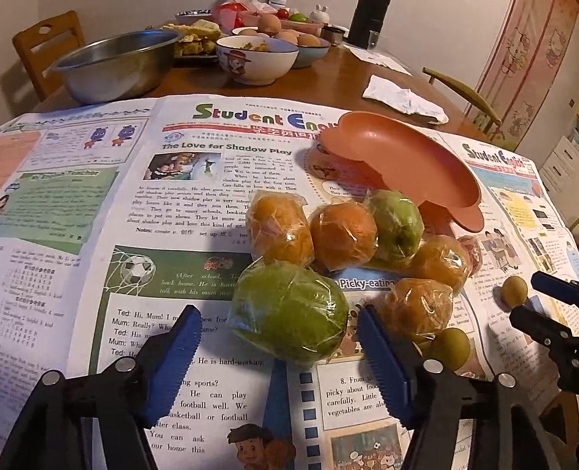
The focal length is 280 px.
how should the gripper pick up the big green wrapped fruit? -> Gently around its sides, without tearing the wrap
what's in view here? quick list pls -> Plastic-wrapped green and orange fruits, a few small loose round items, an orange-red plastic dish, newspapers, a metal bowl, other bowls with food, a wooden table, chairs and black gripper fingers.
Please determine whether the newspaper near x=53, y=225 is closer to the camera than the wrapped green fruit near x=289, y=310. (yes/no) -> No
Work out which of the surface at x=396, y=313 and the surface at x=241, y=406 is closer to the camera. -> surface at x=241, y=406
What is the depth value of the surface at x=211, y=467, in cm? Digits only. -> 8.7
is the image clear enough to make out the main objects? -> Yes, the lighting is adequate and the fruits and newspaper headlines are reasonably sharp, with some glare on the plastic wrap.
Out of the surface at x=317, y=186 and the surface at x=153, y=386, which one is the farther away? -> surface at x=317, y=186
